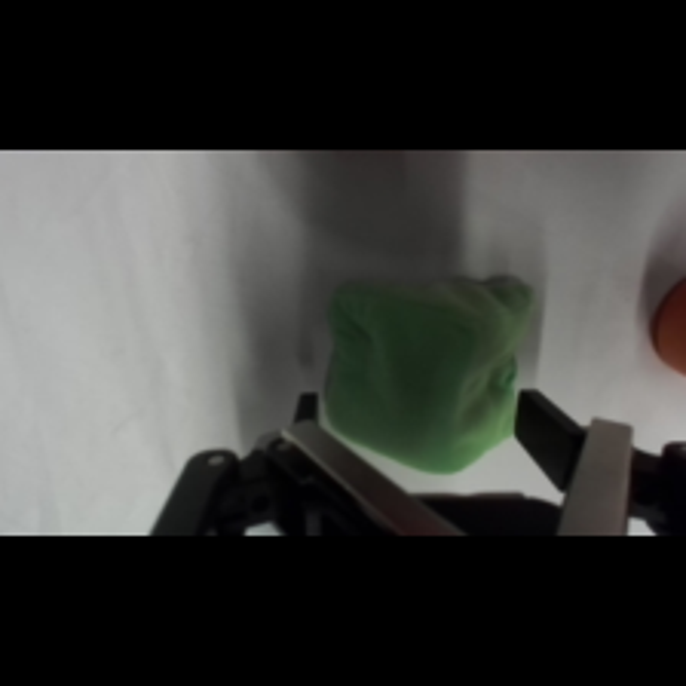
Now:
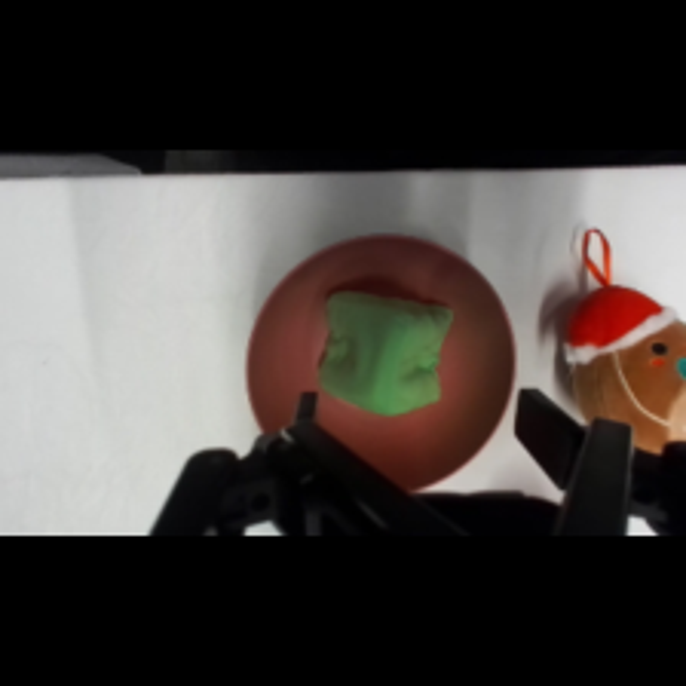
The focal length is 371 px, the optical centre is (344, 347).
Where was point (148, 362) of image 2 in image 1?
out of view
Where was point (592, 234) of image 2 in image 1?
out of view
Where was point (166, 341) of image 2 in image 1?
out of view
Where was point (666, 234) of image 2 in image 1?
out of view
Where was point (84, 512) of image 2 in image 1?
out of view
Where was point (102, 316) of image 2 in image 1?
out of view
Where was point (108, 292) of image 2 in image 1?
out of view
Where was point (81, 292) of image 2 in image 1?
out of view
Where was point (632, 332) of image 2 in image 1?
out of view
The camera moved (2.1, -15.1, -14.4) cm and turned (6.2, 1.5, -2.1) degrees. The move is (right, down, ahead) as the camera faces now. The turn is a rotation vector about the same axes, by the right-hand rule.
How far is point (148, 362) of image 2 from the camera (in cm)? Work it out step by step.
Match in image 1: out of view, so can't triangulate
Depth ≈ 29.1 cm
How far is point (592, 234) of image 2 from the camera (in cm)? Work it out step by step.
Match in image 1: out of view, so can't triangulate
Depth ≈ 29.5 cm
